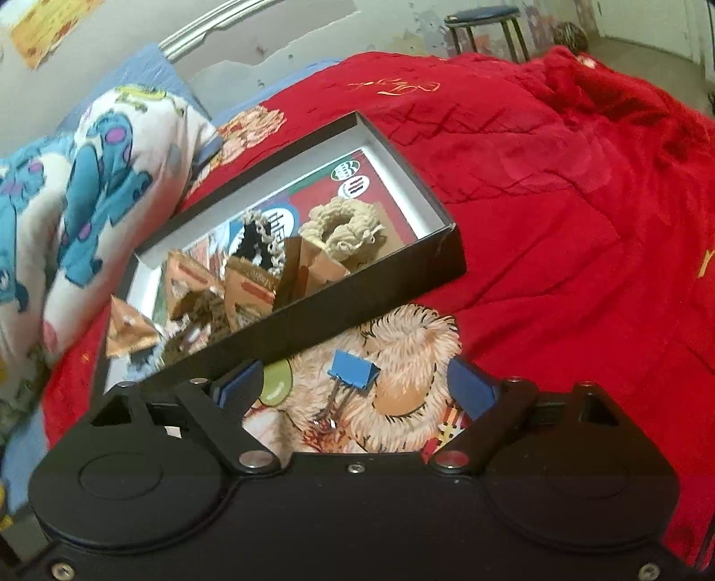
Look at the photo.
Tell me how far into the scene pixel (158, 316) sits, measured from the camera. About 29.7cm.
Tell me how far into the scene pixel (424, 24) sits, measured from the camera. About 113.4cm.
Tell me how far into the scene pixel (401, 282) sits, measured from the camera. About 17.9cm.
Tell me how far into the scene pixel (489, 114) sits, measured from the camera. About 26.1cm.
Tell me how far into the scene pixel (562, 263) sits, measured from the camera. About 15.8cm.
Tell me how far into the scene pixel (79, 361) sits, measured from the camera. About 33.0cm.
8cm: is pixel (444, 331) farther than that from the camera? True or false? True.
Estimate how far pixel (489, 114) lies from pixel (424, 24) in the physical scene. About 133.2cm.
